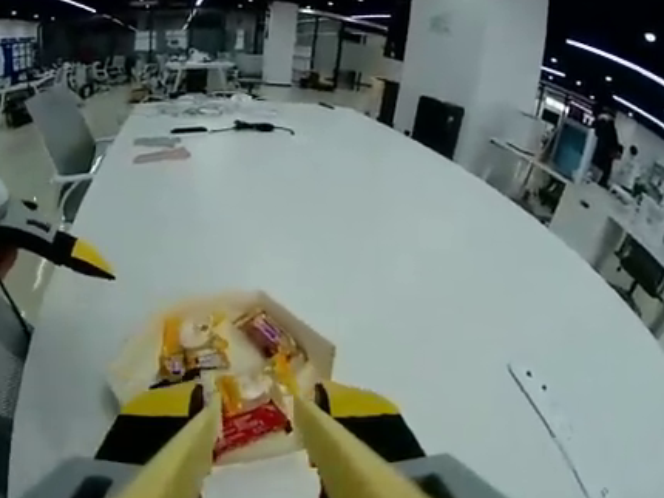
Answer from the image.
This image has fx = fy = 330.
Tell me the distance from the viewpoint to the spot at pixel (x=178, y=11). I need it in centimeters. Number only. 467
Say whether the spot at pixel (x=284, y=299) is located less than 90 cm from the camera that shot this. Yep.
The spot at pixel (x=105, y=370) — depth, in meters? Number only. 0.26
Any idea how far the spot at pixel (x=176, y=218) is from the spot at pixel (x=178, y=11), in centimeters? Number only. 677
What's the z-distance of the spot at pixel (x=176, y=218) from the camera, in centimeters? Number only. 51
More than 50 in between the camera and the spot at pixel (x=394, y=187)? Nope.
